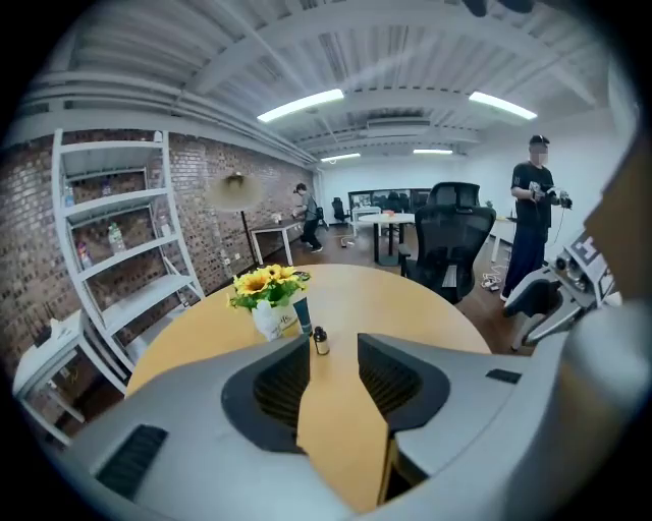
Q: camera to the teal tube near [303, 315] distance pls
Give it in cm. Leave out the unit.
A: 35.1
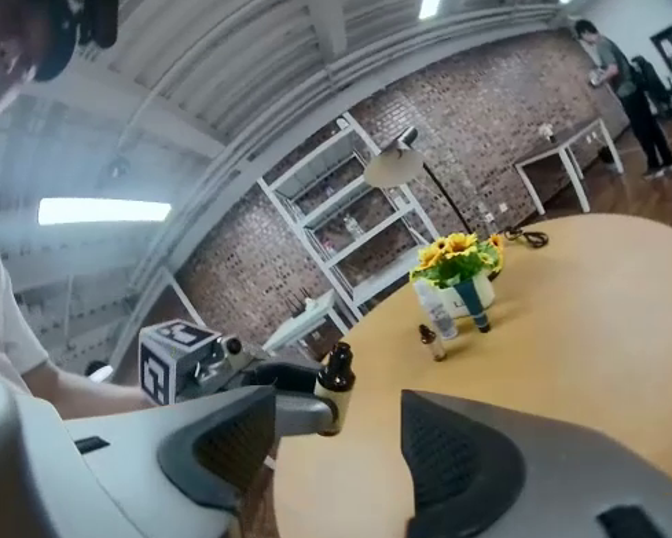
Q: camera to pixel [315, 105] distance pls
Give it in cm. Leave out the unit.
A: 219.4
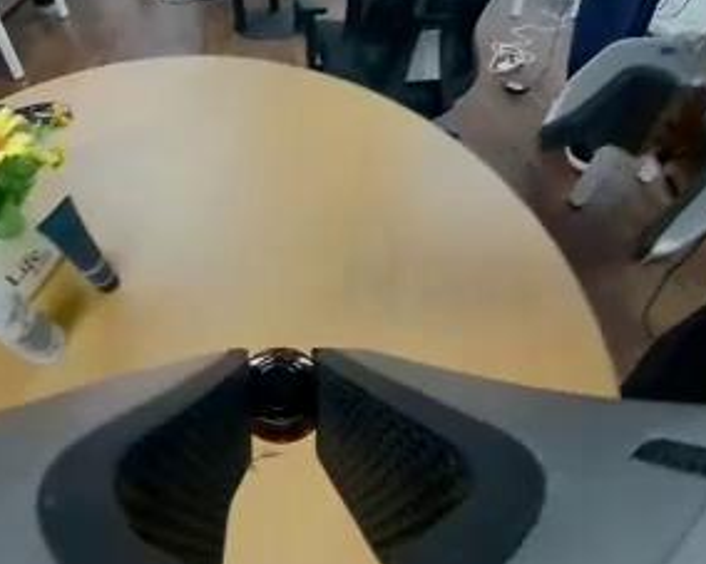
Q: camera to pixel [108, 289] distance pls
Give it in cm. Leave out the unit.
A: 31.1
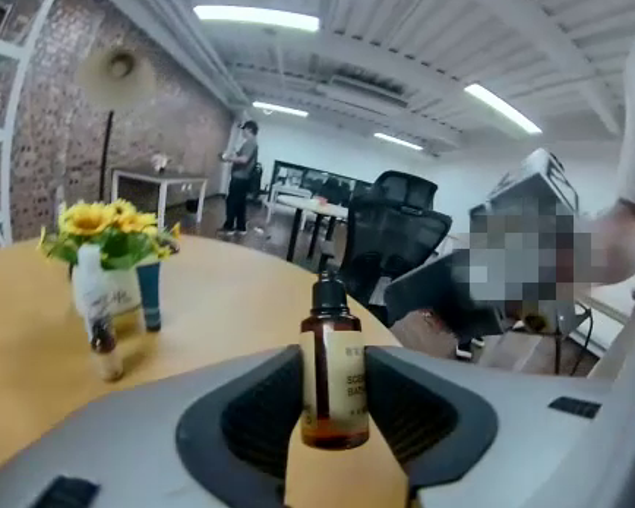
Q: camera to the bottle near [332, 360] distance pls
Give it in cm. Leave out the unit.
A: 10.5
